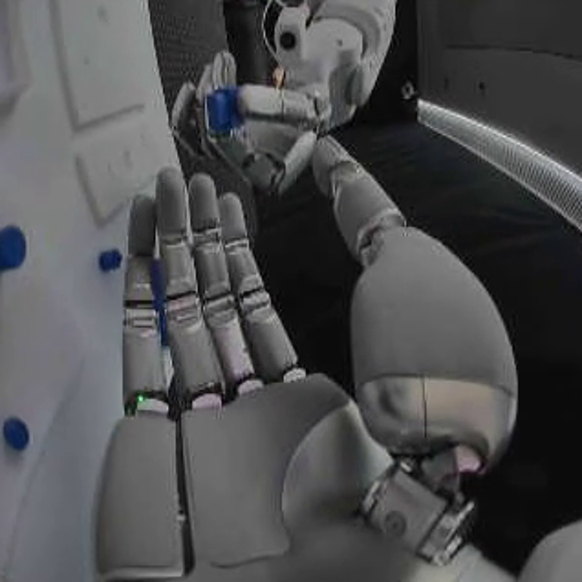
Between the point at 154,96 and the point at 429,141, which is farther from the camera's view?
the point at 429,141

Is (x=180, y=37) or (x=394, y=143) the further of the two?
(x=394, y=143)

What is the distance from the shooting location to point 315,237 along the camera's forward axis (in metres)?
1.315

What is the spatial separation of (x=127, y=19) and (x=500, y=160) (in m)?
2.321

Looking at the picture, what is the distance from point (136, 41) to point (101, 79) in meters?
0.080

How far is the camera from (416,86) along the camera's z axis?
2237mm

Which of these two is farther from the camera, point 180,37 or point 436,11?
point 436,11

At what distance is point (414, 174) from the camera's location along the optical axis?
157.3cm

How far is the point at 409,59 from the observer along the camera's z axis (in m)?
2.061

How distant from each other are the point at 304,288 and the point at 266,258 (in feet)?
0.957

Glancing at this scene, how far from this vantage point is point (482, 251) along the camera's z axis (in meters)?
0.970

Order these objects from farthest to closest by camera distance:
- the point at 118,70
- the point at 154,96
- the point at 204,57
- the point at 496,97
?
the point at 496,97, the point at 204,57, the point at 154,96, the point at 118,70

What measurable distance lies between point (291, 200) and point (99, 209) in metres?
1.547

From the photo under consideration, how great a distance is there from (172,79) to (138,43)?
0.092 metres

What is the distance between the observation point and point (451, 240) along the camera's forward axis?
3.497 ft

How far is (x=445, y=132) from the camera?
80.31 inches

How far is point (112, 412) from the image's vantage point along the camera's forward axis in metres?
0.175

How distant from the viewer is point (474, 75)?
1331mm

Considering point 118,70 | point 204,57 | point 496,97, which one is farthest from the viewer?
point 496,97

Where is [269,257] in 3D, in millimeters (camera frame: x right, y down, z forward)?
(-109, -139, 1270)

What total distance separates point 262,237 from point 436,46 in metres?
2.275

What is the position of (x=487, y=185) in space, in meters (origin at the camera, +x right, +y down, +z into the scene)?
(1.388, -0.538, 1.318)

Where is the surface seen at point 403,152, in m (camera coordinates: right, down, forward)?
(0.994, -0.950, 1.870)
